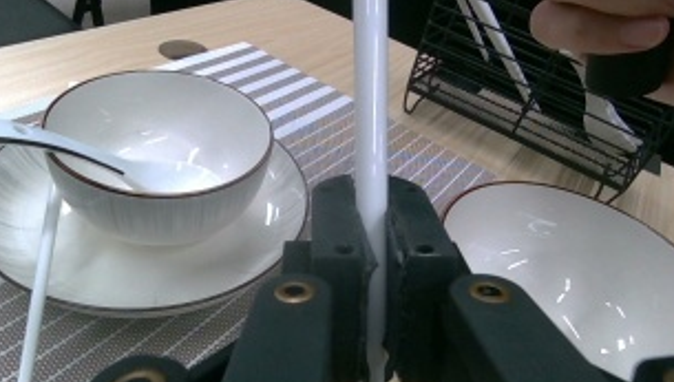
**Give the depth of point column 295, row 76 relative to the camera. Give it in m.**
approx. 0.480 m

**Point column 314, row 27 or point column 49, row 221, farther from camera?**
point column 314, row 27

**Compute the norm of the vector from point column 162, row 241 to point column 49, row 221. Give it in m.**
approx. 0.055 m

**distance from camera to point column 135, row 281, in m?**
approx. 0.247 m

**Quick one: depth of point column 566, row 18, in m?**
approx. 0.168 m

